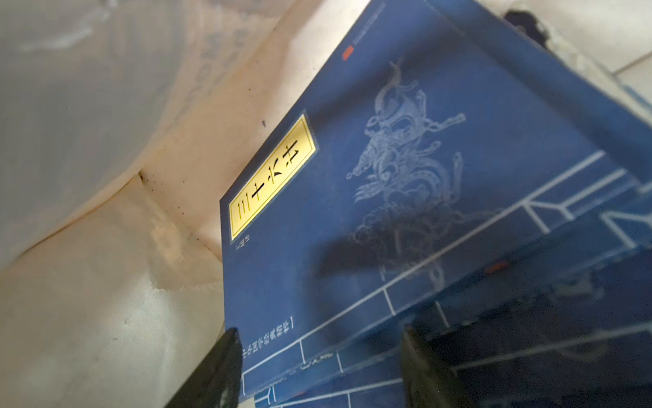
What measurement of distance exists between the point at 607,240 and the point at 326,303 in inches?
3.40

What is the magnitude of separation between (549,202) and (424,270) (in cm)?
3.6

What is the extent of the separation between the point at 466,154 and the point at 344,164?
0.171ft

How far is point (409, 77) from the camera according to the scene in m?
0.106

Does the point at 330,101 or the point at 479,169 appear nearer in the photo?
the point at 479,169

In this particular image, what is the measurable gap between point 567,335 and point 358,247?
0.061m

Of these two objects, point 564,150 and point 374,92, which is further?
point 374,92

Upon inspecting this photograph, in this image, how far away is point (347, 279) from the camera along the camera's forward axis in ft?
0.358

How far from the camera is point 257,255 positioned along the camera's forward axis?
162 millimetres

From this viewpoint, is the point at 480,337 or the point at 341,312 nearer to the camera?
the point at 480,337

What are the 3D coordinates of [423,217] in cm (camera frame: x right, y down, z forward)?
(3.1, 0.4, 9.0)

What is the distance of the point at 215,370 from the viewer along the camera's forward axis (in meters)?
0.075

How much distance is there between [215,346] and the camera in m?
0.085

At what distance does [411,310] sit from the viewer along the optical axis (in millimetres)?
89

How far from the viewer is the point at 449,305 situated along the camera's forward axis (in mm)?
85

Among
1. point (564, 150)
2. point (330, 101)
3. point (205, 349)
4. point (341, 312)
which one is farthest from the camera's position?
point (205, 349)

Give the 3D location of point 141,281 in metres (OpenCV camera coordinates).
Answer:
(-0.118, 0.046, 0.175)

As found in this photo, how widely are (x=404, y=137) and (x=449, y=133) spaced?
17mm

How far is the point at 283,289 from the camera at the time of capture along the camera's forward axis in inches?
5.44

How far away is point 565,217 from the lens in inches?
2.60

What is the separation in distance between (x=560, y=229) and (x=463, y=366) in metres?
0.048

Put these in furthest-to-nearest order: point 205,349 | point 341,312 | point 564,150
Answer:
point 205,349
point 341,312
point 564,150

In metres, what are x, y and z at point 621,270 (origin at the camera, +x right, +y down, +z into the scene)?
(0.069, 0.014, 0.068)
